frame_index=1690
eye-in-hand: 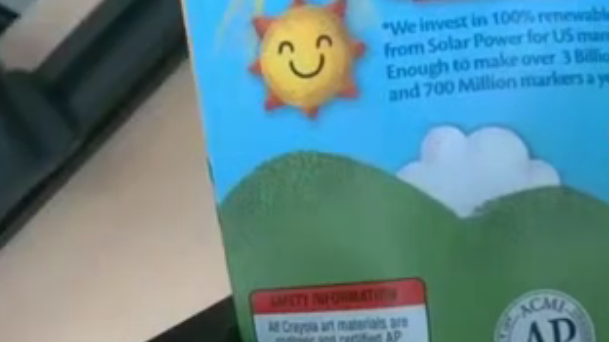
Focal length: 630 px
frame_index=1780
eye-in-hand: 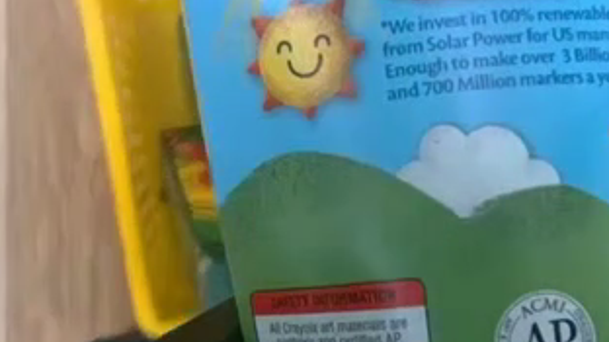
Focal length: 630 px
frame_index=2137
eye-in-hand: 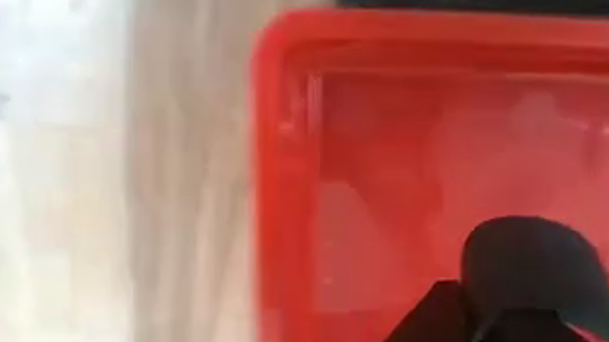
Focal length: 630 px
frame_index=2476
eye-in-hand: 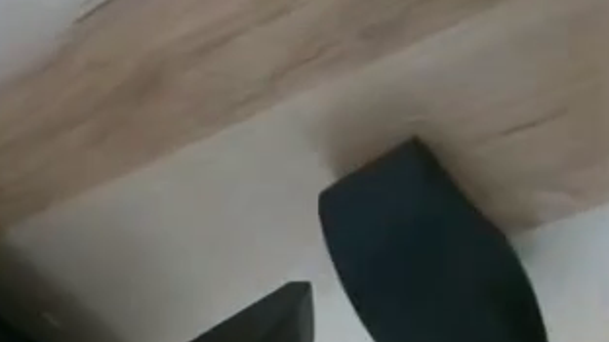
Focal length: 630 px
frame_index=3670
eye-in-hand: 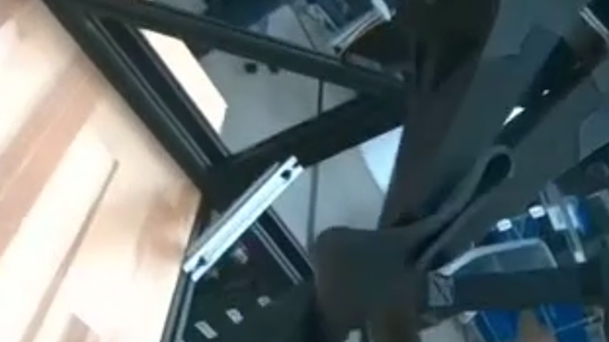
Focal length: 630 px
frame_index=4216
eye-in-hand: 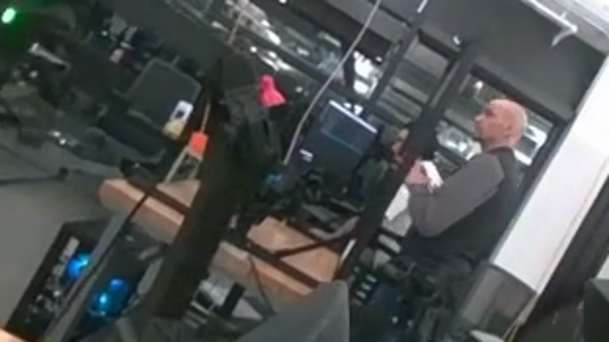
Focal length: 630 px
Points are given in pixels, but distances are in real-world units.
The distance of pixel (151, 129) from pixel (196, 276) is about 3.518 m.
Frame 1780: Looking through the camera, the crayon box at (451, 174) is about 0.073 m away.
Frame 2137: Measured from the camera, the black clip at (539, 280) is 0.095 m away.
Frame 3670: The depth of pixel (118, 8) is 0.577 m.
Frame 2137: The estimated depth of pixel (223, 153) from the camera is 0.163 m.
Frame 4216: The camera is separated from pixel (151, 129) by 4.106 m.
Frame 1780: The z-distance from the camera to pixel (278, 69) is 0.081 m.
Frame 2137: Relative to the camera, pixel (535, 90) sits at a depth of 0.165 m.
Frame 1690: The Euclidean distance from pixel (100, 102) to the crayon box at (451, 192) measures 0.139 m.
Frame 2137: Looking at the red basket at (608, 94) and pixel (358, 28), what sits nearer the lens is pixel (358, 28).
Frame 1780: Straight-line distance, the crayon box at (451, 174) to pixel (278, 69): 0.025 m.
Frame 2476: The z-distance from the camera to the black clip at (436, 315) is 0.093 m.
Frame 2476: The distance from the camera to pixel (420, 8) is 0.090 m.
